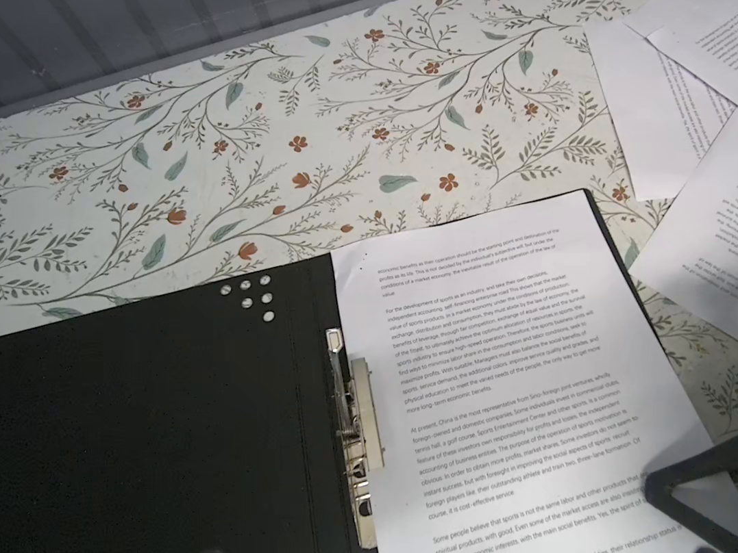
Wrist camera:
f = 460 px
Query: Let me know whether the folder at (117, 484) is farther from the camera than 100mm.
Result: Yep.
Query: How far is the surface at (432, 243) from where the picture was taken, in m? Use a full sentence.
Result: In camera coordinates, the surface at (432, 243) has a depth of 0.36m.
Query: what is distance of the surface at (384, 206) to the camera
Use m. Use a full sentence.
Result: The surface at (384, 206) has a depth from the camera of 0.39m.
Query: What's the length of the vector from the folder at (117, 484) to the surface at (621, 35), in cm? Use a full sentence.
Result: In the real scene, the folder at (117, 484) and the surface at (621, 35) are separated by 55cm, point to point.
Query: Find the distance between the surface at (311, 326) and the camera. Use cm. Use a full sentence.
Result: In camera coordinates, the surface at (311, 326) has a depth of 35cm.
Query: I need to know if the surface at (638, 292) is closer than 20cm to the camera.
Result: Nope.
